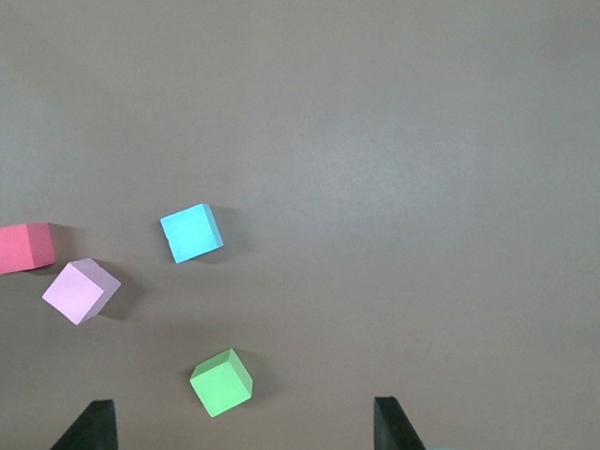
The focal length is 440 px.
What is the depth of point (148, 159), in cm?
61.5
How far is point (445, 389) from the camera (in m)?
0.634
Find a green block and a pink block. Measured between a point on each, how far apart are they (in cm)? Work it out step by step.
Green block: pixel (221, 381), depth ≈ 57.4 cm
Pink block: pixel (83, 288), depth ≈ 56.3 cm
Gap across the image ≈ 21.5 cm
Depth gap = 57.4 − 56.3 = 1.1 cm
Total distance = √(gap across the image² + depth gap²) = √(21.5² + 1.1²) = 21.5 cm
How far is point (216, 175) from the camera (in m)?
0.616
